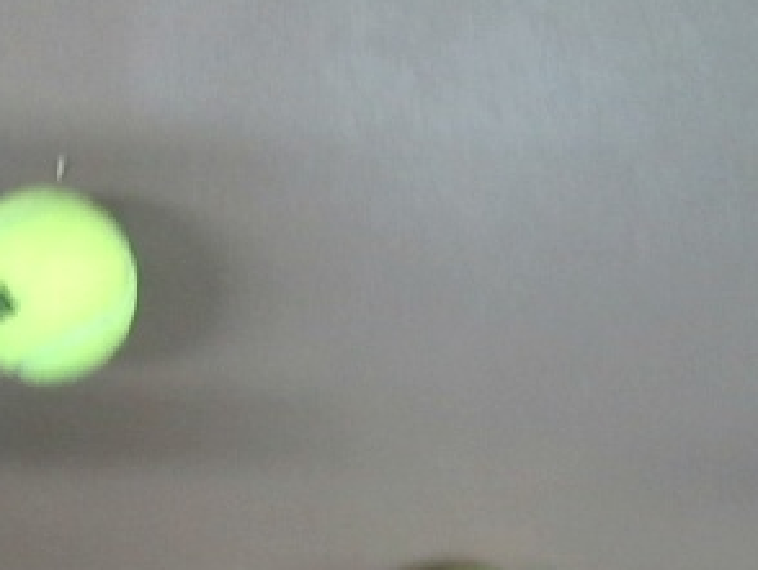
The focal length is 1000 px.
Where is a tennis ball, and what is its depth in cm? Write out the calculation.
Pixel: (42, 274)
Edges: (6, 373), (84, 196)
Size in pixels = √((84 − 6)² + (373 − 196)²) = 193 px
Actual size ≈ 6.9 cm
Depth = focal length × actual size / size in pixels = 1000 × 6.9 / 193 = 35.8 cm
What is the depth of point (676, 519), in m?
0.433
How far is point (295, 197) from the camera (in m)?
0.391
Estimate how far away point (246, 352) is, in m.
0.410
